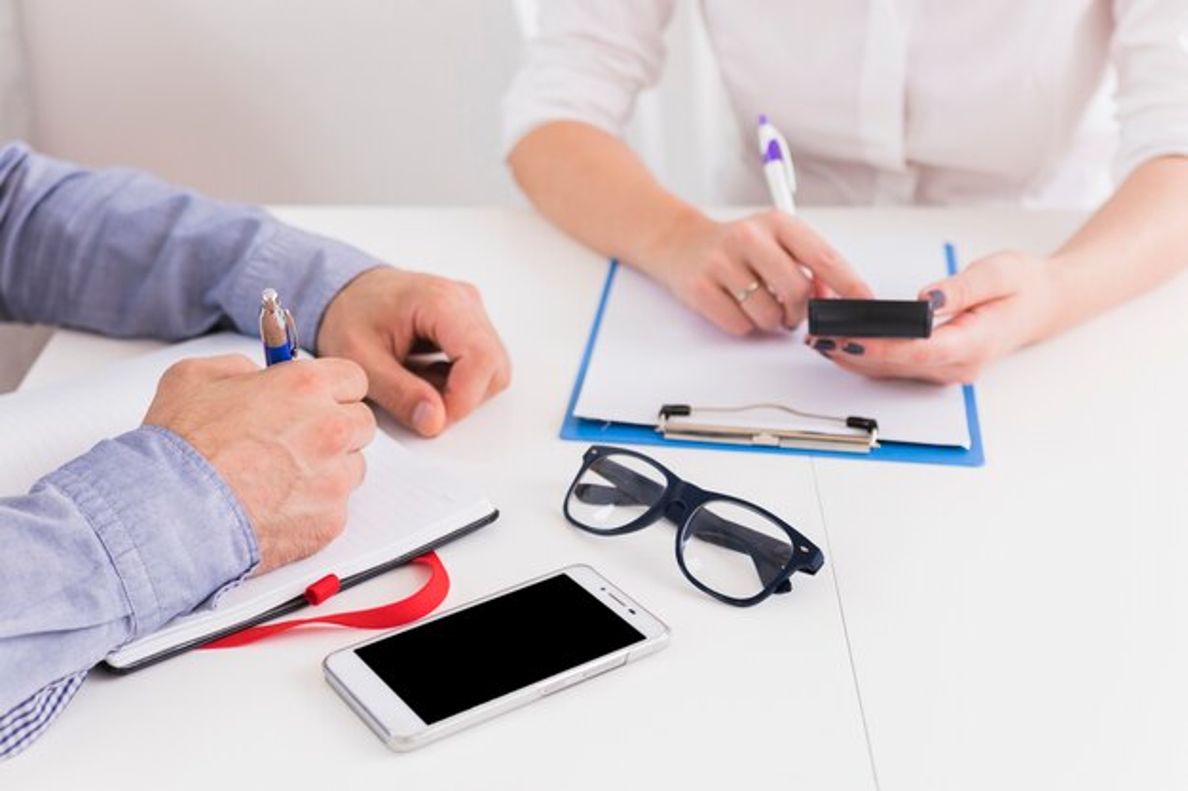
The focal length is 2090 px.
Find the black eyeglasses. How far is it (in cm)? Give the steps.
Position in the image: (701, 520)
Endpoints: (577, 473), (815, 573)
Size in the image = √((815 - 577)² + (573 - 473)²) = 258 px
Real size ≈ 13.0 cm
Depth = focal length × real size / size in the image = 2090 × 13.0 / 258 = 105.3 cm
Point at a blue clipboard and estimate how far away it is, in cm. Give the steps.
Position in the image: (653, 437)
Endpoints: (570, 399), (980, 437)
Size in the image = √((980 - 570)² + (437 - 399)²) = 412 px
Real size ≈ 22.5 cm
Depth = focal length × real size / size in the image = 2090 × 22.5 / 412 = 114.1 cm
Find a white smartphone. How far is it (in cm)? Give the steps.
Position in the image: (490, 657)
Endpoints: (346, 699), (646, 611)
Size in the image = √((646 - 346)² + (699 - 611)²) = 313 px
Real size ≈ 14.3 cm
Depth = focal length × real size / size in the image = 2090 × 14.3 / 313 = 95.5 cm
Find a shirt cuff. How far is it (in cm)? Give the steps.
Position in the image: (160, 522)
Endpoints: (101, 442), (213, 596)
Size in the image = √((213 - 101)² + (596 - 442)²) = 190 px
Real size ≈ 8.8 cm
Depth = focal length × real size / size in the image = 2090 × 8.8 / 190 = 96.8 cm
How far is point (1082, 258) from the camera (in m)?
1.245
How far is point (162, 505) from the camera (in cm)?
96.2
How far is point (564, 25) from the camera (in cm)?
148.1
